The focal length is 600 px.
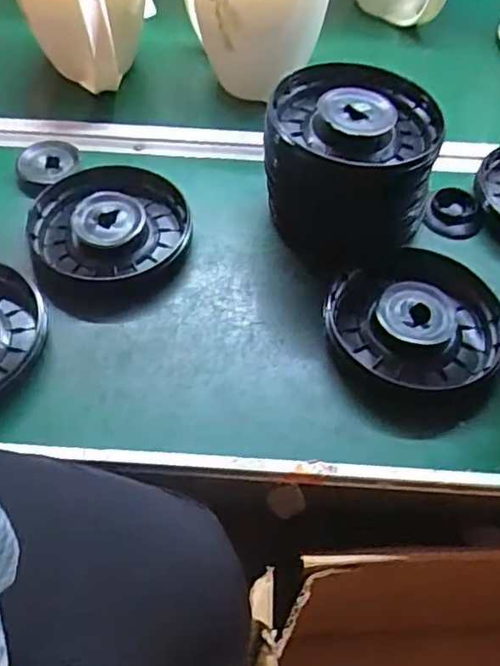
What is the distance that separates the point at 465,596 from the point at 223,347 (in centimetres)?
46.3

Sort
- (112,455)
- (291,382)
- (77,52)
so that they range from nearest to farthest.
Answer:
(112,455), (291,382), (77,52)

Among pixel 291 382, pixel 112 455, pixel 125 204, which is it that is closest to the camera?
pixel 112 455

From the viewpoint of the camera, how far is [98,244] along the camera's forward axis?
50.7cm

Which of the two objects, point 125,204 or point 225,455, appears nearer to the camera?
point 225,455

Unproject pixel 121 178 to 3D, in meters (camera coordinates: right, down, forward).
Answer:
(-0.117, -0.141, 0.545)

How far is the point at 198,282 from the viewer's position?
51.9 cm

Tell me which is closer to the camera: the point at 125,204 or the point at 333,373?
the point at 333,373

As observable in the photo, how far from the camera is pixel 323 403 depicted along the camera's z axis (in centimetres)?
46.1

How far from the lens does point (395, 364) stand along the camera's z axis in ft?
1.537

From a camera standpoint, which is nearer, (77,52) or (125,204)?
(125,204)

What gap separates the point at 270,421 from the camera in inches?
17.78

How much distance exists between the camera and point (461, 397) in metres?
0.456

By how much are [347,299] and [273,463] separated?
156 mm

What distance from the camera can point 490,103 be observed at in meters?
0.693

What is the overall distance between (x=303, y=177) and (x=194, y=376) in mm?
190

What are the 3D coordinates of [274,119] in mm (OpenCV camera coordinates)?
(20, -175, 490)

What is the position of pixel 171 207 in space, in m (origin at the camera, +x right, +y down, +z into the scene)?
(-0.072, -0.115, 0.546)

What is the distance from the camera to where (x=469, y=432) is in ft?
1.467

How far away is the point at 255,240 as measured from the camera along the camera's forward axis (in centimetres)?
54.5

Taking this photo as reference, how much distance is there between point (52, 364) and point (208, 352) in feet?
0.401

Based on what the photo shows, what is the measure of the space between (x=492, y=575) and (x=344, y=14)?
28.55 inches

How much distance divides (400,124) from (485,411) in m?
0.246
